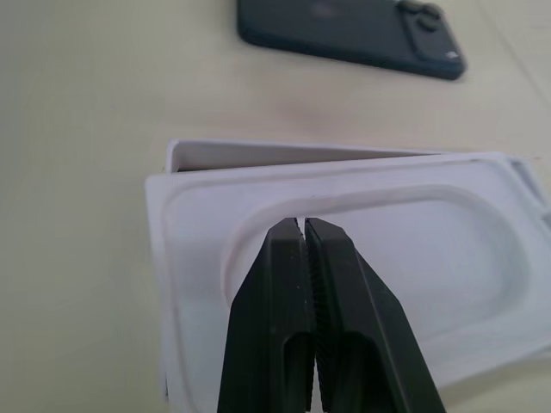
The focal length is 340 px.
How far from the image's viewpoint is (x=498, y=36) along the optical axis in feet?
0.975

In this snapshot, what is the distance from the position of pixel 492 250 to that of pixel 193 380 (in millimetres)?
137

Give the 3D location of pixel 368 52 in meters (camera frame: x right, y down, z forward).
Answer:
(0.064, -0.101, 0.220)

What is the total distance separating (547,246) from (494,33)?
23.8cm

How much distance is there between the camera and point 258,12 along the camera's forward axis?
208mm

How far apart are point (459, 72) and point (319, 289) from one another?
0.242 meters

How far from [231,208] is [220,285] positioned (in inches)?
1.04

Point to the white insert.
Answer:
(362,250)

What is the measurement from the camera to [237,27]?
20.8 centimetres

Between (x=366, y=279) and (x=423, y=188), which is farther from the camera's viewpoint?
(x=423, y=188)

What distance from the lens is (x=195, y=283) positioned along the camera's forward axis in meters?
0.101

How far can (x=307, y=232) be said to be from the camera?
8.6 centimetres

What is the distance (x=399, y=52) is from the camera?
9.01 inches

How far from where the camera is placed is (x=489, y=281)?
141mm

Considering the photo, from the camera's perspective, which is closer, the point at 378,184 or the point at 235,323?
the point at 235,323

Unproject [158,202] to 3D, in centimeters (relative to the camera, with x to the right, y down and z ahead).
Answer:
(-3.7, -0.1, 11.1)

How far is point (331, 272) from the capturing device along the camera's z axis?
0.068 metres

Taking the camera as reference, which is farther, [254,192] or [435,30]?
[435,30]
